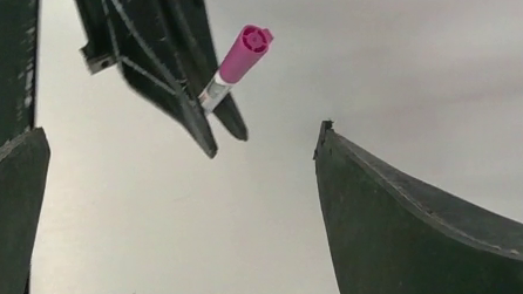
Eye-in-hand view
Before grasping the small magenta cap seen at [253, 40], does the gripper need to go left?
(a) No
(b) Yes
a

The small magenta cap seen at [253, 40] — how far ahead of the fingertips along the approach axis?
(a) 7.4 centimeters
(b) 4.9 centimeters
b

